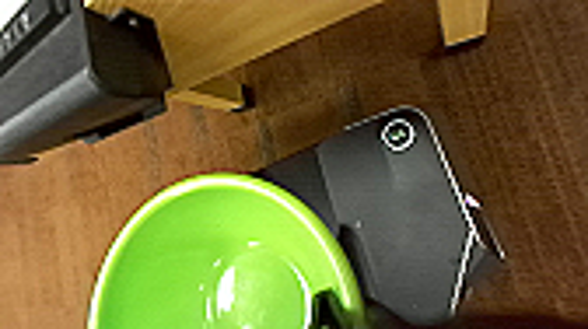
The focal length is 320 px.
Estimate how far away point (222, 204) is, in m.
0.165
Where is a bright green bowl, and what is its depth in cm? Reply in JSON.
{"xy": [222, 264], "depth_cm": 17.7}
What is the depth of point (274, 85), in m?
1.044
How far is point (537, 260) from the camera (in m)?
0.687
